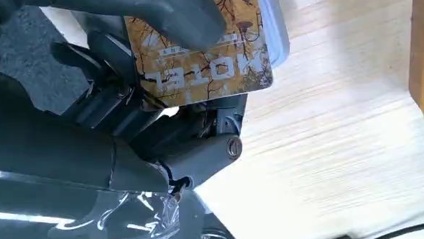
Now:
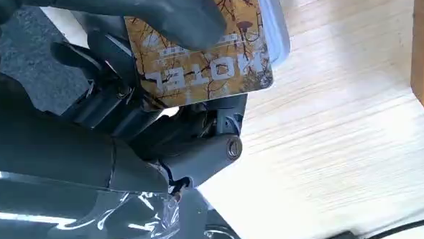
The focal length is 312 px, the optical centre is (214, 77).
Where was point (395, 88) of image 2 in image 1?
[393, 92]
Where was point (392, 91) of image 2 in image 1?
[389, 95]
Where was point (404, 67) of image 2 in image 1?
[402, 70]
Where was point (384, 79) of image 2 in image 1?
[382, 82]
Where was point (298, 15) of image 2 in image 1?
[297, 17]
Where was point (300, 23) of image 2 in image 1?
[299, 25]
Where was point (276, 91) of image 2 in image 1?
[276, 92]
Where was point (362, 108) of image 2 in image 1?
[360, 111]
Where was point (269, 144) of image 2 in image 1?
[267, 146]
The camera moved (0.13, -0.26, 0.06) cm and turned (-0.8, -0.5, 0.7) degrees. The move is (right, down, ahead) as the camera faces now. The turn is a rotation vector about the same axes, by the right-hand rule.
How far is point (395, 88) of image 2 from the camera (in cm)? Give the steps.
In image 1: (393, 92)
Lens distortion: small
Corrected for the turn = (393, 92) rotated by (0.8, 0.5, -0.7) degrees = (397, 85)
Disparity in y = 85 - 88 = -3 px, too small to triangulate
Depth ≈ 26.0 cm
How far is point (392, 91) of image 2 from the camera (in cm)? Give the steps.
In image 1: (389, 95)
Lens distortion: small
Corrected for the turn = (389, 95) rotated by (0.8, 0.5, -0.7) degrees = (393, 89)
Disparity in y = 89 - 91 = -2 px, too small to triangulate
Depth ≈ 26.2 cm
